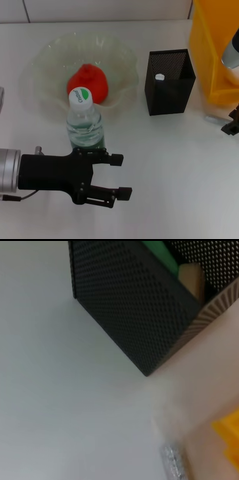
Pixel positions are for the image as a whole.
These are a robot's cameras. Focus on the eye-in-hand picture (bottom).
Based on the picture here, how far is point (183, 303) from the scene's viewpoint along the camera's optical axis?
0.123 meters

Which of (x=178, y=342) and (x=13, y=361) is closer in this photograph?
(x=178, y=342)

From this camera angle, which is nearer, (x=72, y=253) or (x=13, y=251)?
(x=72, y=253)

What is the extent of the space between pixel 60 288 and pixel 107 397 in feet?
0.254

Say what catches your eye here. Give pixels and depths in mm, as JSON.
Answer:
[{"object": "pen holder", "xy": [129, 305], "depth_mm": 163}, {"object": "beige eraser", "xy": [192, 277], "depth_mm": 215}]

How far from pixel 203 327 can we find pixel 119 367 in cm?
5.5

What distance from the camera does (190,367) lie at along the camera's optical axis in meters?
0.225

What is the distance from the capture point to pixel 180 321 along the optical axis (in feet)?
0.440

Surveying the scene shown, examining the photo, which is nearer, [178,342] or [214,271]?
[178,342]

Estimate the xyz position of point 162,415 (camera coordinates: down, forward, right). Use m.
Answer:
(0.033, 0.215, 0.025)

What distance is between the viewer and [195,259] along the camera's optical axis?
0.740 ft

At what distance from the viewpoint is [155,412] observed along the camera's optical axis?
0.215 m

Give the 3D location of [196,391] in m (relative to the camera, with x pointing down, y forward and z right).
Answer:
(0.019, 0.221, 0.047)

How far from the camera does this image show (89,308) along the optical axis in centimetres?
22.0

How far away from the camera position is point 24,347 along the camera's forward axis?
0.218m

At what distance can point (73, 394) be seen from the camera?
0.213m

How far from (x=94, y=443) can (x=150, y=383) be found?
50mm

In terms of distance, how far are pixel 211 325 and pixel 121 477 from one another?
0.365 feet
